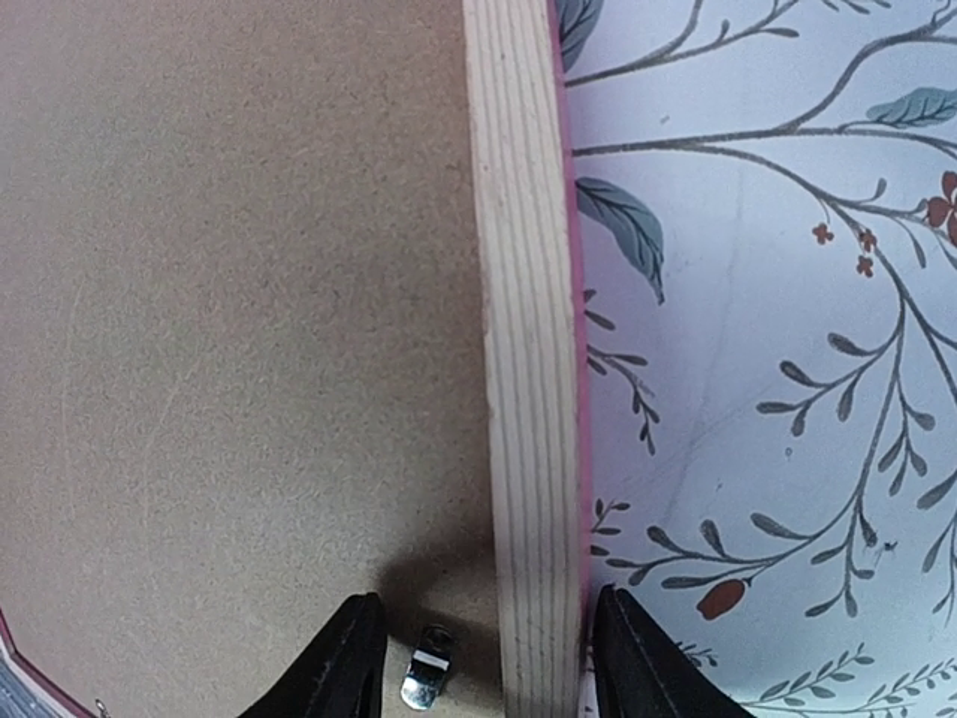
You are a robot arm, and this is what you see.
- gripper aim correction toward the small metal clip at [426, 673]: Left 1.3 cm / down 1.6 cm.
